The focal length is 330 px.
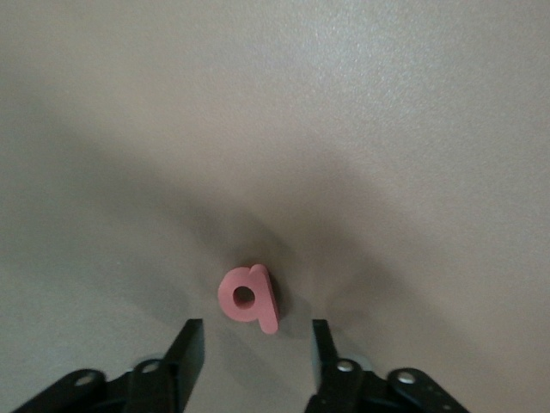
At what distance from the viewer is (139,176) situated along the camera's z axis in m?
0.15

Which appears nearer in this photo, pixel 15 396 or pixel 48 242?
pixel 48 242

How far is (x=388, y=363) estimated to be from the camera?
0.533 ft

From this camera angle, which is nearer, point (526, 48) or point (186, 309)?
point (526, 48)

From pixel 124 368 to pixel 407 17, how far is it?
0.21 metres

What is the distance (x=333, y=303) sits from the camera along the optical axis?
0.516ft

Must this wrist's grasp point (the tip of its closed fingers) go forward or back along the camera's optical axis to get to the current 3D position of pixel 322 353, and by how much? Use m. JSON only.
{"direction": "back", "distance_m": 0.038}

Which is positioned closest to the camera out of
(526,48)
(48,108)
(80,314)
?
(526,48)

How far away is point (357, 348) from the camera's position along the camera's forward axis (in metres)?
0.16

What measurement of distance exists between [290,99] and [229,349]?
4.87 inches

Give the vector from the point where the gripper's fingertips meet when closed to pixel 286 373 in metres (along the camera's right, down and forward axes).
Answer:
(0.015, 0.021, 0.004)

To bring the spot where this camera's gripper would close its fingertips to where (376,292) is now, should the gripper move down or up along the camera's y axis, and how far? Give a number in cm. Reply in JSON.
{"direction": "up", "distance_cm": 2.4}

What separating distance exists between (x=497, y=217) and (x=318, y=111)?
8.9 centimetres

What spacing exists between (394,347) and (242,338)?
7.4cm

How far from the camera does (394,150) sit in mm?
139

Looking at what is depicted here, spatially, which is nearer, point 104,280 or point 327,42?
point 327,42

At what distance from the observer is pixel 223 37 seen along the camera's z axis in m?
0.13

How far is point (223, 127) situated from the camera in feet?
0.47

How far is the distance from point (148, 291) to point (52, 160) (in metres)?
0.07

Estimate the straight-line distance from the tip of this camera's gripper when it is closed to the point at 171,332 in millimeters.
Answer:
44

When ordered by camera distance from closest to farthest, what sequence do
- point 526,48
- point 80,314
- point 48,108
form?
1. point 526,48
2. point 48,108
3. point 80,314

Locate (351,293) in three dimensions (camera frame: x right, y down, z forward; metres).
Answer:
(0.034, 0.039, 0.155)

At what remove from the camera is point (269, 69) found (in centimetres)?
13.5

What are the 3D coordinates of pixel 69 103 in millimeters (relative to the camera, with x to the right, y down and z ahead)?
(-92, -47, 145)

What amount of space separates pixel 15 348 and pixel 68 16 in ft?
0.55

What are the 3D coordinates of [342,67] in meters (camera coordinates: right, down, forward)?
(0.026, -0.057, 0.133)

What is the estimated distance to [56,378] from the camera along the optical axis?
18.0 cm
